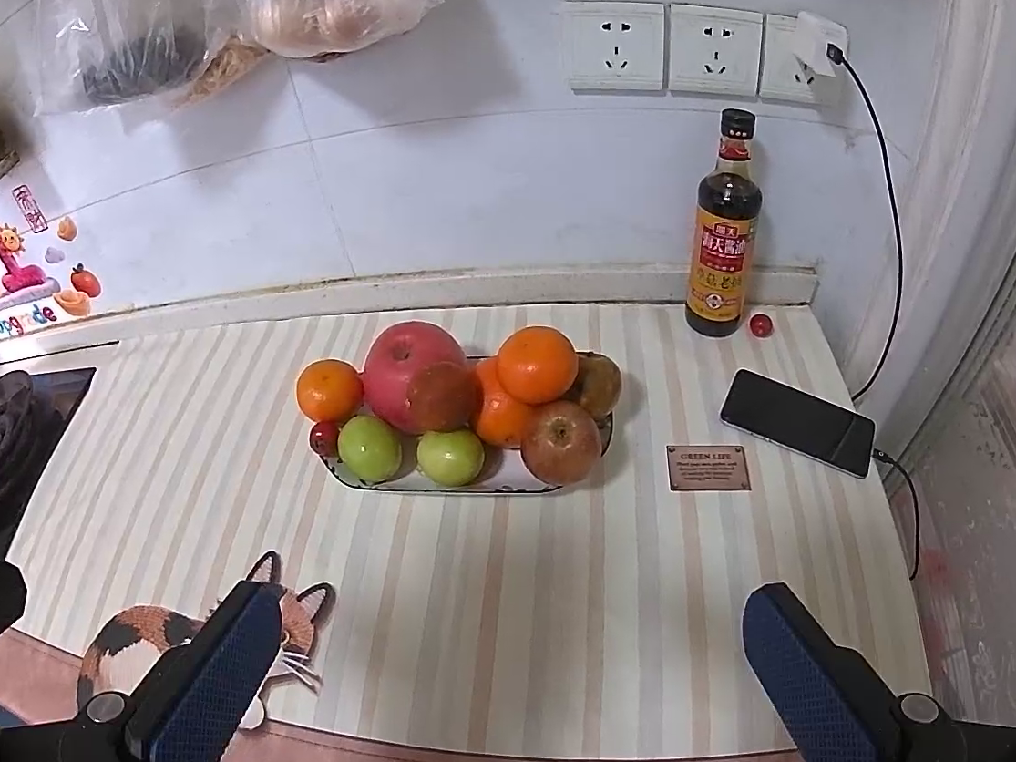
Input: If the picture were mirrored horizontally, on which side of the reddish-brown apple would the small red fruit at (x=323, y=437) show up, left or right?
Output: right
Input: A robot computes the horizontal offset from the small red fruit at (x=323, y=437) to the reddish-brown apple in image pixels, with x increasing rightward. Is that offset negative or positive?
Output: positive
